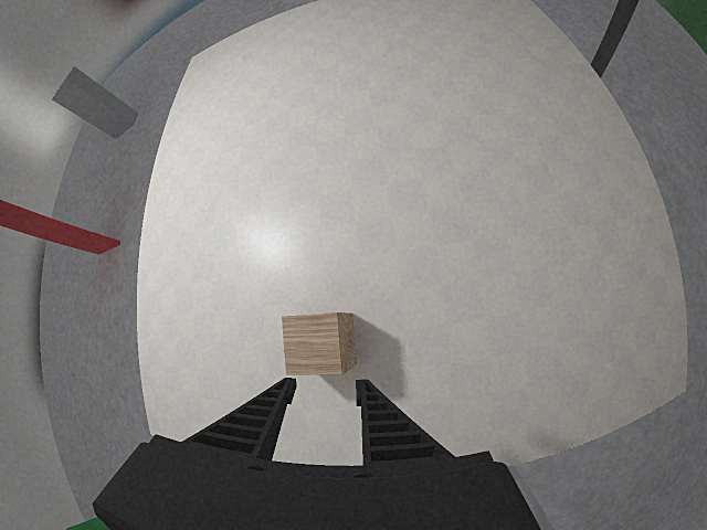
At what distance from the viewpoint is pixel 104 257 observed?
4.751 feet

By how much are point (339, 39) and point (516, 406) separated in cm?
57.2

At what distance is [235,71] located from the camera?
16.01 inches

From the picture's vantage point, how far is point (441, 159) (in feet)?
0.91

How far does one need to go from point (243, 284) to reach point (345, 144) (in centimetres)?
20.6

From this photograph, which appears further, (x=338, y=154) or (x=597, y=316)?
(x=338, y=154)

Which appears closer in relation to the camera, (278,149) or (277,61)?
(278,149)

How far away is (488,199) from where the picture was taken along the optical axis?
25.7cm

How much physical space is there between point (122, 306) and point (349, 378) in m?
1.79

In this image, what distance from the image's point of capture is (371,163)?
29.5 cm

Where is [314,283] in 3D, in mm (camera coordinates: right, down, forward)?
(-41, 19, 285)

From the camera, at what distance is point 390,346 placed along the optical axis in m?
0.26

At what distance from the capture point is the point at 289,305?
287 millimetres

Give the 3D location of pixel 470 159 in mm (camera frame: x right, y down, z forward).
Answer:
(128, -116, 269)

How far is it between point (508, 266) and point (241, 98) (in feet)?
1.52

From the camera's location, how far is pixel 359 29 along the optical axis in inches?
13.93

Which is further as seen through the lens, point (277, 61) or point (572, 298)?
point (277, 61)
